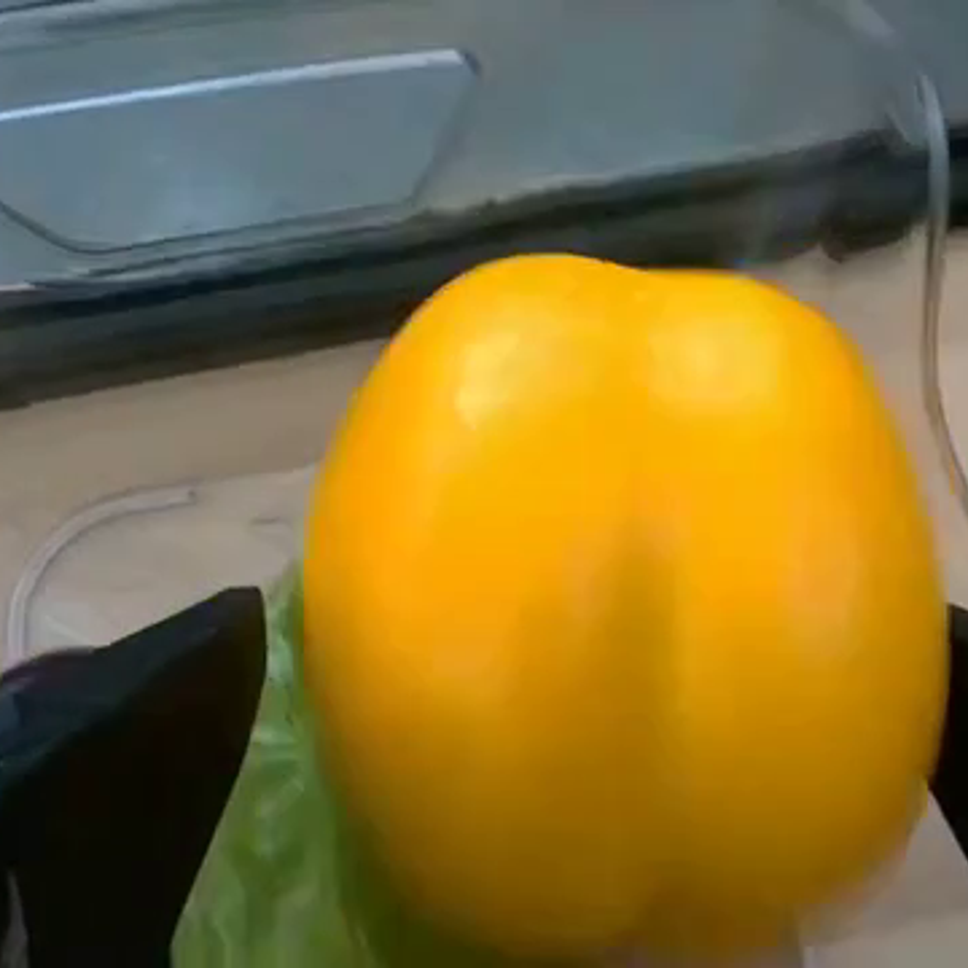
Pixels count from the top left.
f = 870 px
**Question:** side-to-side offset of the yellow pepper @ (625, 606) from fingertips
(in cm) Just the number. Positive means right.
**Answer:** 0.3

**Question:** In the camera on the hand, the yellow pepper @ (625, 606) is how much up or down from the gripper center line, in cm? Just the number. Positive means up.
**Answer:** 1.7

